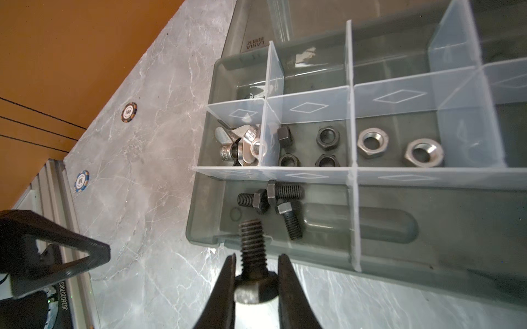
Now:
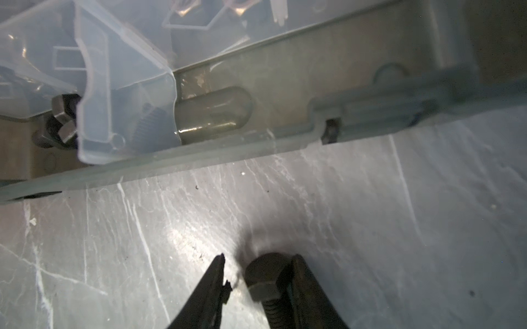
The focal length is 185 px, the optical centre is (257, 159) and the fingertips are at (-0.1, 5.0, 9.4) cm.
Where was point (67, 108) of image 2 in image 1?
[277, 193]
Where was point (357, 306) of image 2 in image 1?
out of view
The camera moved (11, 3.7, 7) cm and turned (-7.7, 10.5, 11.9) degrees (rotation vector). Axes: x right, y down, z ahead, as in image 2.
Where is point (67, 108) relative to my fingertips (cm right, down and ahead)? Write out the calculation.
In image 1: (277, 193)
Lens distortion: small
With the camera's turn undone = (277, 193) rotated by (7.7, -10.5, -11.9) degrees = (247, 167)
Disparity in x = 247 - 67 = 180 px
Pixels from centre = 247 - 257 = -10 px
Depth = (focal length · move right - pixels from centre · move ahead) / disparity = (185 · 11 - (-10) · 7) / 180 = (2035 - (-70)) / 180 = 2105 / 180 = 11.7 cm
Right of the camera ≈ -12.1 cm
Down from the camera ≈ -3.1 cm
Offset = (right, down, depth) - fingertips = (-12.1, -3.1, 11.7) - (-0.1, 5.0, 9.4) = (-12.0, -8.1, 2.3) cm
Would the fingertips close on that exact spot? no
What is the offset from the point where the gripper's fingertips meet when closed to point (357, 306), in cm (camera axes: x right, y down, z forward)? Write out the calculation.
In image 1: out of view, so can't triangulate
Depth ≈ 9.0 cm
Right of the camera ≈ 4.8 cm
Down from the camera ≈ 6.7 cm
Offset = (right, down, depth) - fingertips = (4.8, 6.7, 9.0) - (-0.1, 5.0, 9.4) = (4.9, 1.7, -0.4) cm
Would the fingertips close on that exact spot? maybe
